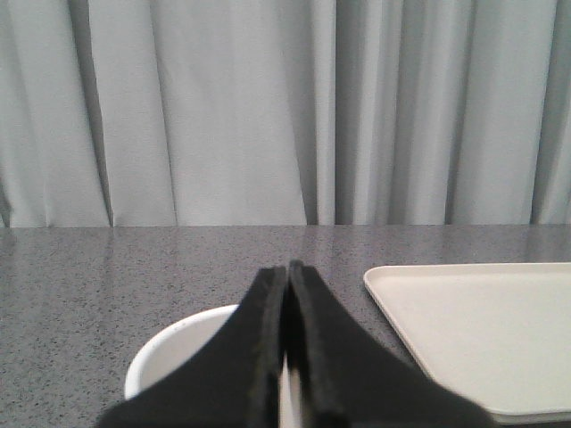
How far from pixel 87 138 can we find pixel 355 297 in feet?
1.363

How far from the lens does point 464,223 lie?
0.705 metres

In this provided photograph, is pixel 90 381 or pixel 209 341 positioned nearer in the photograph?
pixel 209 341

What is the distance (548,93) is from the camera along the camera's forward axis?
0.674 metres

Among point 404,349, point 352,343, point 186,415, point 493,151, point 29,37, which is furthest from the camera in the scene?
point 493,151

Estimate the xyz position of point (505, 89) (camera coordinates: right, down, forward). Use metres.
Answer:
(0.322, -0.154, 0.649)

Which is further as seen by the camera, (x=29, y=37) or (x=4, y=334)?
(x=29, y=37)

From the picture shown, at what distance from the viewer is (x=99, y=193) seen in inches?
24.01

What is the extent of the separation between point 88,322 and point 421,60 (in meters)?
0.545

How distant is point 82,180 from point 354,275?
38.9 cm

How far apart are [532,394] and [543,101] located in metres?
0.503

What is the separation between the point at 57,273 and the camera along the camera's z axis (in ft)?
1.499

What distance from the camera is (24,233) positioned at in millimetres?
583

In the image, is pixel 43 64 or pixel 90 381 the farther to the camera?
pixel 43 64

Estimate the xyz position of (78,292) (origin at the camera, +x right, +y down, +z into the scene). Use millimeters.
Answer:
(-194, 92, 413)

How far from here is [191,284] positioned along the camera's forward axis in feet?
1.421

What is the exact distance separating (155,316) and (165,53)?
375 mm

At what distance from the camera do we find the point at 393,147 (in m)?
0.675

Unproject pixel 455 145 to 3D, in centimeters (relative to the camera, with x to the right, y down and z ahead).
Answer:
(26.3, -7.5, 68.3)

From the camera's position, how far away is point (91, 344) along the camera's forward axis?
0.327 m

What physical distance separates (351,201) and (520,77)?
0.301 metres

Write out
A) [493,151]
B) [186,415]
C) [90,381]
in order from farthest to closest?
[493,151] → [90,381] → [186,415]

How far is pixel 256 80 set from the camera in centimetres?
59.8
